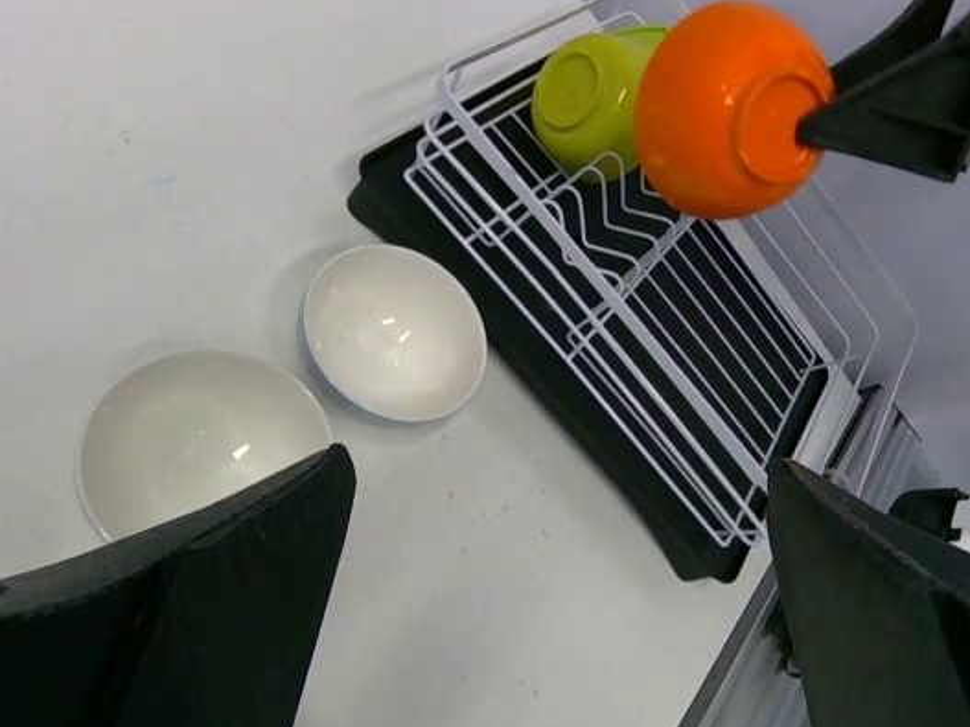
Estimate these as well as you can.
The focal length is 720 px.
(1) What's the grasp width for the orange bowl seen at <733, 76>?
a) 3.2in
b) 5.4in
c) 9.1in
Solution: a) 3.2in
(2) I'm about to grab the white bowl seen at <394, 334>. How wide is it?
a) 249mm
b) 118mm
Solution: b) 118mm
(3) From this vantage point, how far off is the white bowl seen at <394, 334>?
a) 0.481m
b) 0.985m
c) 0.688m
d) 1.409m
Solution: a) 0.481m
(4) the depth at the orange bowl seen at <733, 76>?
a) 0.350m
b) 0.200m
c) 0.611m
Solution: a) 0.350m
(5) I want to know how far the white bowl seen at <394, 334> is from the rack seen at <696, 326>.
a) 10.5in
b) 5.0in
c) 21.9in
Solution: a) 10.5in
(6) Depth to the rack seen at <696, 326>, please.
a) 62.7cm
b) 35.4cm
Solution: a) 62.7cm
